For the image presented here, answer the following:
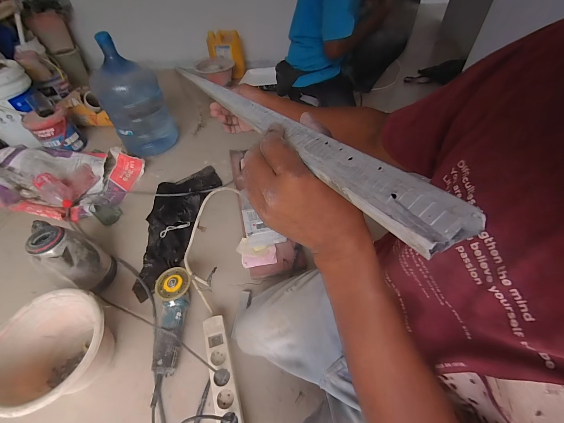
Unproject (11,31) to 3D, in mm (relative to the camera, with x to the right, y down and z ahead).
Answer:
(-1448, -961, 1382)

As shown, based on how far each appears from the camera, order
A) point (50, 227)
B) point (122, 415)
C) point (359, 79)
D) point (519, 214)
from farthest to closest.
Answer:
1. point (359, 79)
2. point (50, 227)
3. point (122, 415)
4. point (519, 214)

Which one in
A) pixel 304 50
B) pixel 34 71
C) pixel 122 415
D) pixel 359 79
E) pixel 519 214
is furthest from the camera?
pixel 34 71

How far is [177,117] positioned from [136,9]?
88.4 centimetres

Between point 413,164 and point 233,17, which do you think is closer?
point 413,164

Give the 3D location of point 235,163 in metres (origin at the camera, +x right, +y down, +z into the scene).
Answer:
(-0.200, -0.207, 1.118)

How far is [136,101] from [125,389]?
103.2cm

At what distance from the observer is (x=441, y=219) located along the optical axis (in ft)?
0.386

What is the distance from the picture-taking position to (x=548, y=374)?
0.167 m

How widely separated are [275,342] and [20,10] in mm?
2104

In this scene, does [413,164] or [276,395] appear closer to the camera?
[413,164]

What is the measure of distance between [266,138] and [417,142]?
21.2cm

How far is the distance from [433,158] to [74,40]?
2478 mm

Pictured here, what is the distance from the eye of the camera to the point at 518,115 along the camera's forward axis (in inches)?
7.60

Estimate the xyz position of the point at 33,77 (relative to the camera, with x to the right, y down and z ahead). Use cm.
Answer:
(-134.5, -72.4, 140.0)

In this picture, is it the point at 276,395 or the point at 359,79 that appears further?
the point at 359,79

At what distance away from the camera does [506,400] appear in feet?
0.622

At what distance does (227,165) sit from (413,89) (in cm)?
136.6

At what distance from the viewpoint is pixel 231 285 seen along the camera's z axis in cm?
78.4

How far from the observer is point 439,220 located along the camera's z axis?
0.388ft

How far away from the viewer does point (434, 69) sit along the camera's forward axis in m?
1.717

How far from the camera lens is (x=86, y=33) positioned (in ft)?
5.966

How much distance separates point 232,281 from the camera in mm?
789
